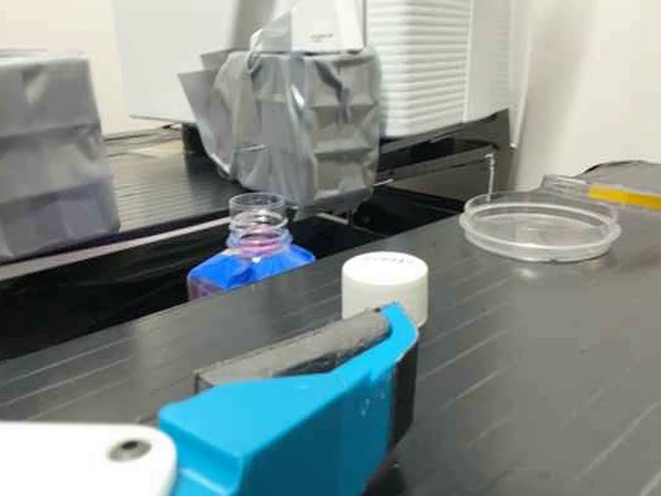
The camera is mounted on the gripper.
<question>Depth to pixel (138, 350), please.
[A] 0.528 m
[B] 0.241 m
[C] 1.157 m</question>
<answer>B</answer>
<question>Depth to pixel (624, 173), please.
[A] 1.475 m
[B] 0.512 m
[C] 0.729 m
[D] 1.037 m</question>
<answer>B</answer>
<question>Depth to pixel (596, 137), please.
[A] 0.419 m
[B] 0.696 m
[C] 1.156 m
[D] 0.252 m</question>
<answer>B</answer>
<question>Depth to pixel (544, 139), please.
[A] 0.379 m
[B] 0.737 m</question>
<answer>B</answer>
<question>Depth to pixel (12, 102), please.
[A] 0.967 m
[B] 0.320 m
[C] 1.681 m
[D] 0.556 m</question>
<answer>B</answer>
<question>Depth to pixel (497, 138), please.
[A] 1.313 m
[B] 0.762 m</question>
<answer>B</answer>
